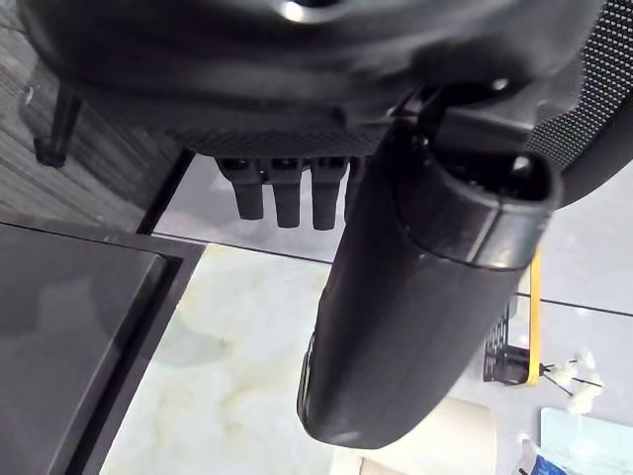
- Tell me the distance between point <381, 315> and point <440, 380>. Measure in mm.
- Around 21 millimetres.
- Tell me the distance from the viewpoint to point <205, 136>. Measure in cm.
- Around 7.0 centimetres.
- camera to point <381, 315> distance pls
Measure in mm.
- 53 millimetres from the camera.
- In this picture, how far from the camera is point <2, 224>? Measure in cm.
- Roughly 31.6 centimetres.
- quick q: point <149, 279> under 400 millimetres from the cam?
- yes
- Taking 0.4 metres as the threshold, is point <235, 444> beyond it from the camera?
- no
